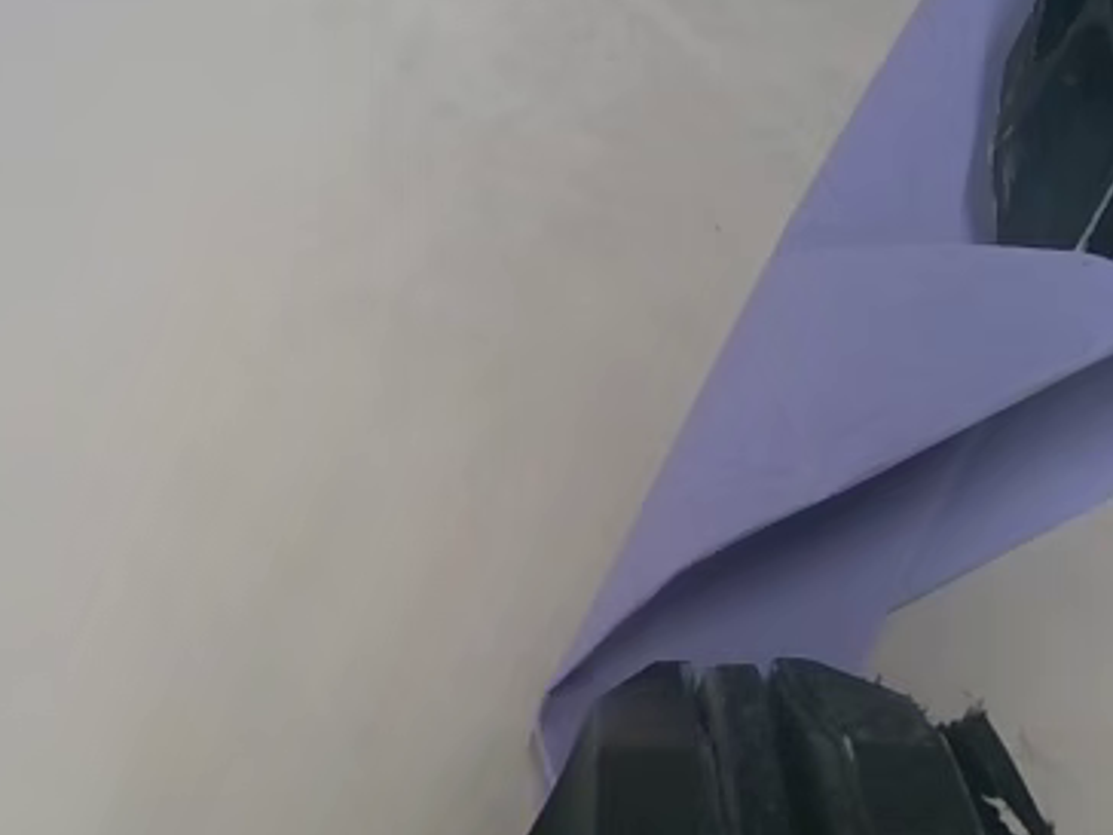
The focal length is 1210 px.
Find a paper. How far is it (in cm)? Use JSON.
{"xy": [924, 393], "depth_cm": 10.2}
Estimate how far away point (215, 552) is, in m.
0.12
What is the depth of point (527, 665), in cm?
11.3
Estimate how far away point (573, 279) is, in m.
0.14
